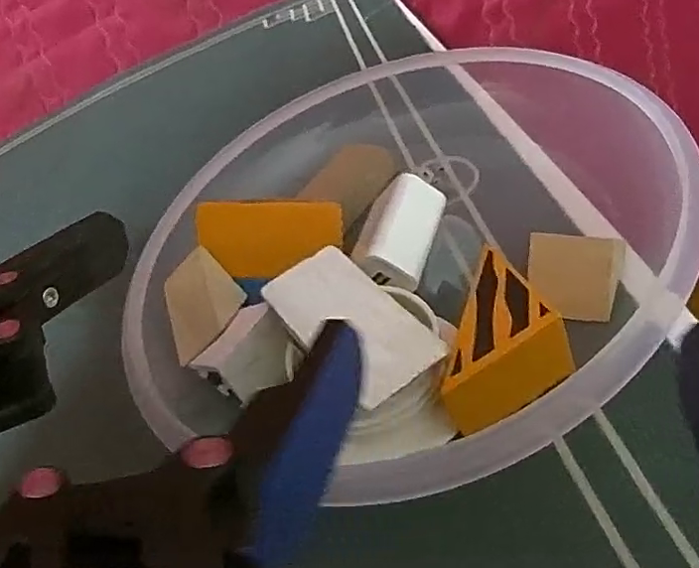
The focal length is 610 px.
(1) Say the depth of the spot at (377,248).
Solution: approximately 8.5 in
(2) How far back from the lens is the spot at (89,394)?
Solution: approximately 11.7 in
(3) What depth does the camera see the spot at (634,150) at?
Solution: approximately 8.5 in
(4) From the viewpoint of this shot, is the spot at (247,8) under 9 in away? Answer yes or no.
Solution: no
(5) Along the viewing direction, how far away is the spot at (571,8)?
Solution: approximately 24.1 in
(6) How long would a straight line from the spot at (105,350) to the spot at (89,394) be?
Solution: approximately 1.1 in
